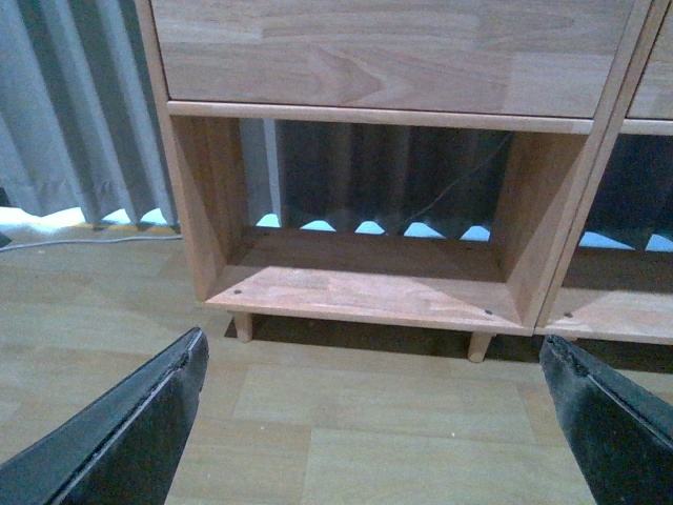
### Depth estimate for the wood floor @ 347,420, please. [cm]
roughly 70.9 centimetres

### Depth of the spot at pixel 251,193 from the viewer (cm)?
roughly 101.2 centimetres

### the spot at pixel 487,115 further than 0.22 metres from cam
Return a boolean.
true

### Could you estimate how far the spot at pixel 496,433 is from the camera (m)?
roughly 0.692 metres

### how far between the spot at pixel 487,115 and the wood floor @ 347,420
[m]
roughly 0.518 metres

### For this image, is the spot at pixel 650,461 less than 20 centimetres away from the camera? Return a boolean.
true

